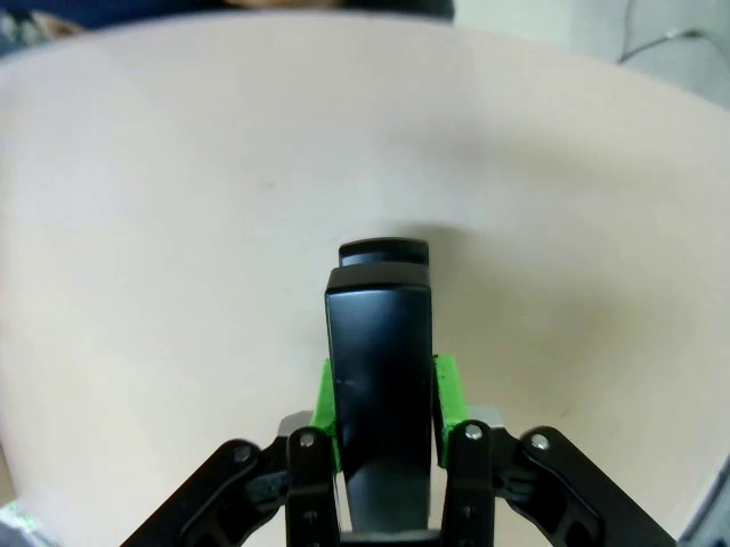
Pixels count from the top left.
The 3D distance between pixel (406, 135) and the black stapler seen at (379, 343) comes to 11.4 centimeters.
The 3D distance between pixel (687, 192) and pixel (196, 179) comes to 25.7 centimeters.
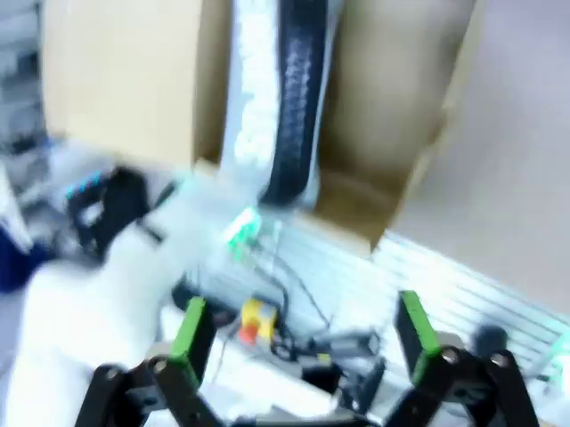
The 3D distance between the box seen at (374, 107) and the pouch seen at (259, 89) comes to 11.0 centimeters.
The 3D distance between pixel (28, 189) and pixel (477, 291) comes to 204.9 centimeters.
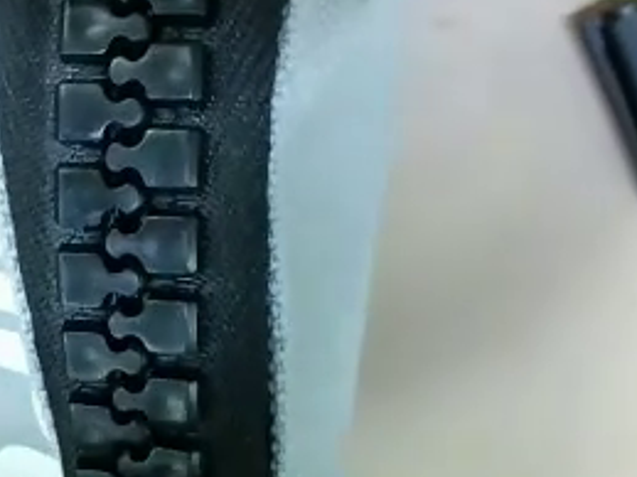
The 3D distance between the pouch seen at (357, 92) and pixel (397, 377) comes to 6.5 centimeters.
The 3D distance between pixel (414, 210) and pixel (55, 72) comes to 12.2 centimeters.
